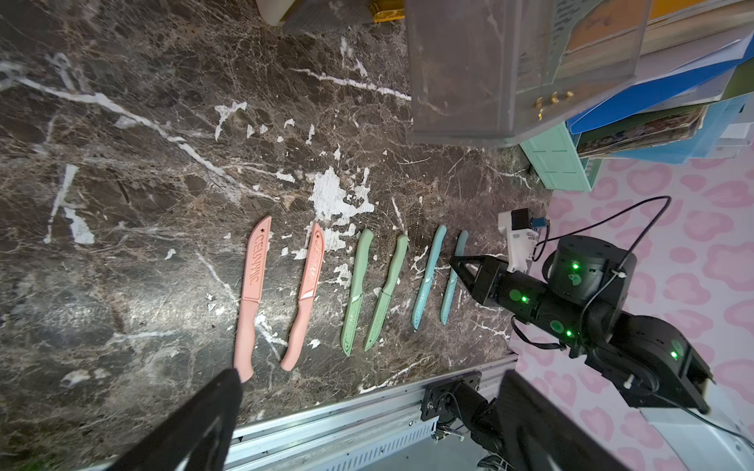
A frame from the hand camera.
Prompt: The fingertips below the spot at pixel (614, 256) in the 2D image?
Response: yes

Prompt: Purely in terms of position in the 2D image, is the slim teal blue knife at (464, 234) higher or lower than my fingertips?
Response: higher

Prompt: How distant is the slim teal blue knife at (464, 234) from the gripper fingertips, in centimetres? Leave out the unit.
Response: 42.6

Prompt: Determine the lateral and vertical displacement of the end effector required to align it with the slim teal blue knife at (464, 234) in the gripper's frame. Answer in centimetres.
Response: right by 17.6 and down by 12.8

